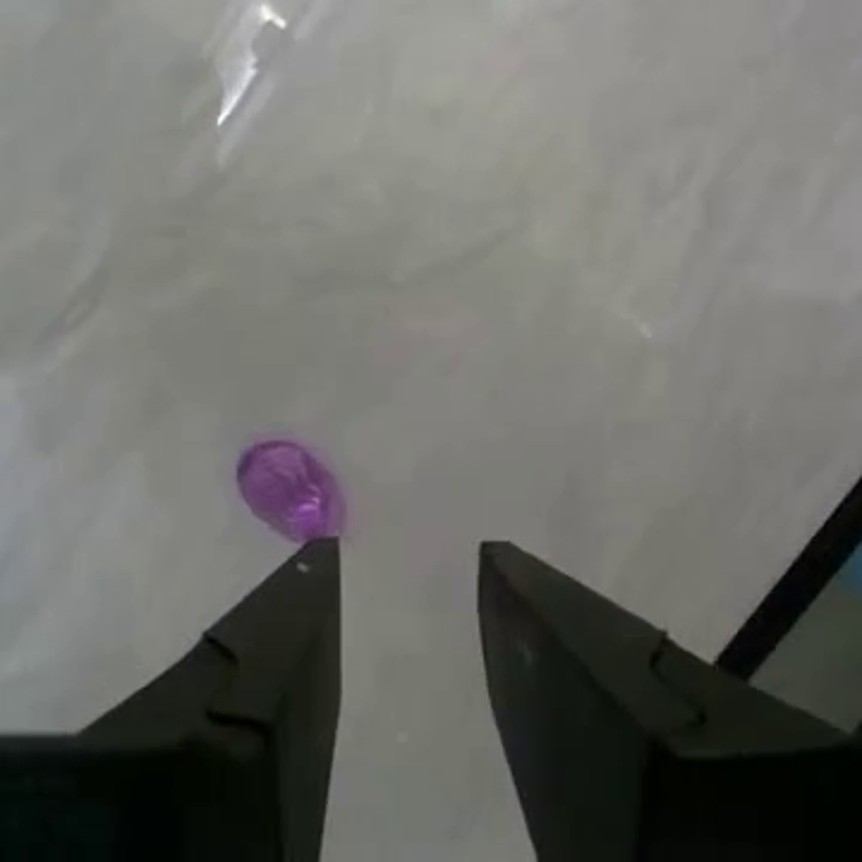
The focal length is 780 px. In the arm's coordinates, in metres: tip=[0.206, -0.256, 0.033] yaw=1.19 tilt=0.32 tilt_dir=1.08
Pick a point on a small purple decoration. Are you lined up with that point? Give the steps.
Small purple decoration: pixel (290, 489)
Where the gripper would land: (333, 471)
Offset right in the image ≈ -0.009 m
Offset up in the image ≈ -0.002 m
Image right, in the arm's axes = (cos(yaw), sin(yaw)) = (cos(1.19), sin(1.19)) = (0.372, 0.928)
Image up, in the arm's axes = (-sin(yaw), cos(yaw)) = (-0.928, 0.372)
Move = offset right × image right + offset up × image up = -0.009 × (0.372, 0.928) + (-0.002) × (-0.928, 0.372) = (-0.001, -0.009) m
Target = tip + move = (0.206, -0.256) + (-0.001, -0.009) = (0.205, -0.265) m
Distance to move = √((-0.001)² + (-0.009)²) = 0.009 m
Lined up (within 0.02 m)? 0.009 < 0.02, so yes
